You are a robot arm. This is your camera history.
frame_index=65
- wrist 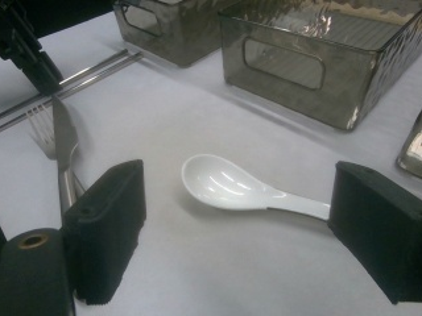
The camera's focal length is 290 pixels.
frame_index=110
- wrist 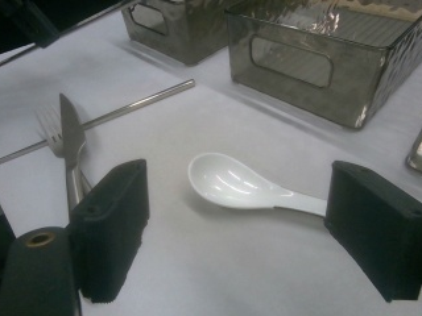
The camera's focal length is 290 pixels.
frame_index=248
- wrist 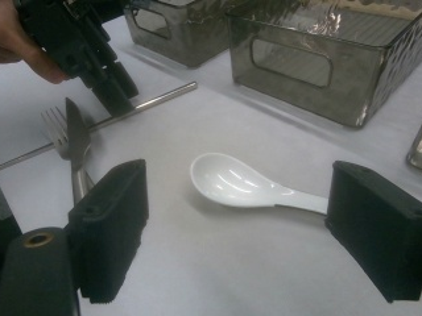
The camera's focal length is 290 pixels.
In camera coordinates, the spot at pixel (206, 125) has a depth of 283 mm.
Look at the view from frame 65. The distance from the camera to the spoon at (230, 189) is 210 mm.
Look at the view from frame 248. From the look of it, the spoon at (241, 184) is 214 mm from the camera.
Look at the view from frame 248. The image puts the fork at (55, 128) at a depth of 313 mm.
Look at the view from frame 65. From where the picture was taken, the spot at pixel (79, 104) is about 325 mm away.
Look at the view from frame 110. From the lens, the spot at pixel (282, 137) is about 255 mm away.
